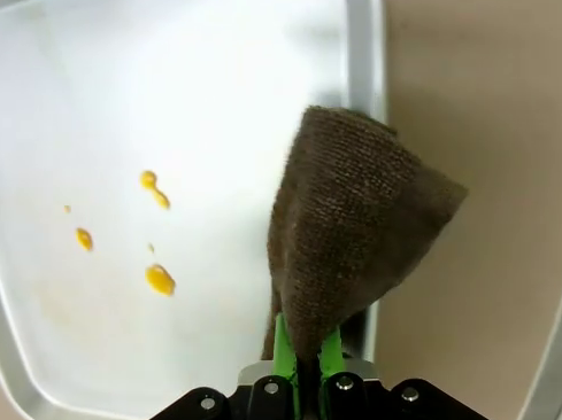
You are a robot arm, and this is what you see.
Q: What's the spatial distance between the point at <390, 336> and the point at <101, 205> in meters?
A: 0.20 meters
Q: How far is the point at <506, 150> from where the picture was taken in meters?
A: 0.22 meters
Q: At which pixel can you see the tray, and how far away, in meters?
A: <246, 68>, 0.22 meters
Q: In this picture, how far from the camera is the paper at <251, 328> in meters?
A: not in this picture
